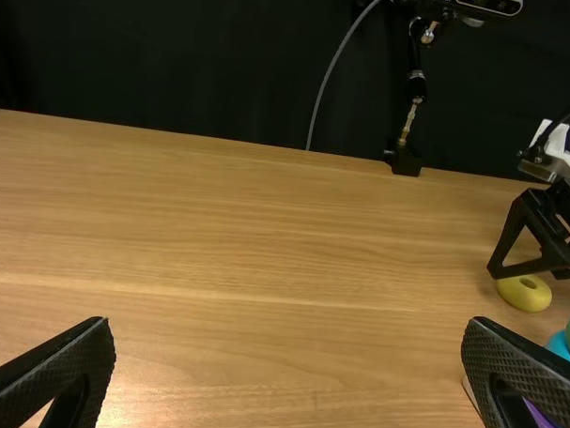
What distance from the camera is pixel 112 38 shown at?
1.958ft

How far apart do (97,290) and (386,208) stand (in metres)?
0.36

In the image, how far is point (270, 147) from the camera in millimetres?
605

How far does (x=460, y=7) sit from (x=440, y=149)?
1.115ft

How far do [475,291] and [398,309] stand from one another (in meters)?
0.10

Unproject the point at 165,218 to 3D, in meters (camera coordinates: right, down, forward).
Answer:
(-0.127, 0.004, 0.389)

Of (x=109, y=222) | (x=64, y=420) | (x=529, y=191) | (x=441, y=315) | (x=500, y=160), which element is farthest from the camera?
(x=500, y=160)

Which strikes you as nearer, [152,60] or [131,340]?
[131,340]

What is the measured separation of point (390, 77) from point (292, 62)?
175mm

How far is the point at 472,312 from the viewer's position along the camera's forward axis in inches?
13.67

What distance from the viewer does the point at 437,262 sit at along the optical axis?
40.7 centimetres

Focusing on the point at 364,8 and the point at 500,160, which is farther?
the point at 500,160

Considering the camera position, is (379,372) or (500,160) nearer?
(379,372)

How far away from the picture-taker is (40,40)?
1.952ft

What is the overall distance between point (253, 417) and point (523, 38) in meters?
0.74

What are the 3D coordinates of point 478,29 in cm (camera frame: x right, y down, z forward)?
(33.6, -32.1, 63.5)

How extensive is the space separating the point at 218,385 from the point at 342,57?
1.843ft

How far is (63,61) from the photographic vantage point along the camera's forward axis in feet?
2.01

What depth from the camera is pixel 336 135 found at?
2.291ft

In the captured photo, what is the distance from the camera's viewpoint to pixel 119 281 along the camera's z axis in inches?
11.92

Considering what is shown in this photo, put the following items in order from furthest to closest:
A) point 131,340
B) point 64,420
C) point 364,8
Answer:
point 364,8, point 131,340, point 64,420

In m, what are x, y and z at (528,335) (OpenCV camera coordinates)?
(0.221, 0.111, 0.333)

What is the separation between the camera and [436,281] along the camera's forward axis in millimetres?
379
